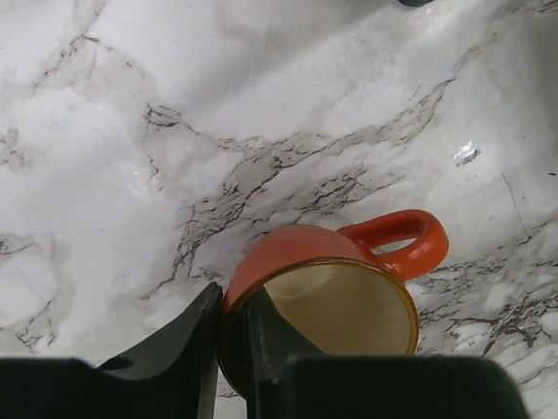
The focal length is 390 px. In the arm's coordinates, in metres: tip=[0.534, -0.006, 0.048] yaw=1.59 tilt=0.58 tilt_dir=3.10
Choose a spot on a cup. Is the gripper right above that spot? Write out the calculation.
Cup: at (342, 294)
Spot straight below the gripper: (234, 289)
Gap right in the image ≈ 0.043 m
Gap up in the image ≈ -0.003 m
Image right, in the arm's axes = (cos(yaw), sin(yaw)) = (cos(1.59), sin(1.59)) = (-0.019, 1.000)
Image up, in the arm's axes = (-sin(yaw), cos(yaw)) = (-1.000, -0.019)
Move = gap right × image right + gap up × image up = 0.043 × (-0.019, 1.000) + (-0.003) × (-1.000, -0.019) = (0.002, 0.043) m
Goal = tip + move = (0.534, -0.006) + (0.002, 0.043) = (0.536, 0.037) m
Length of the move = √(0.002² + 0.043²) = 0.043 m
Lined up (within 0.02 m)? 0.043 ≥ 0.02, so no
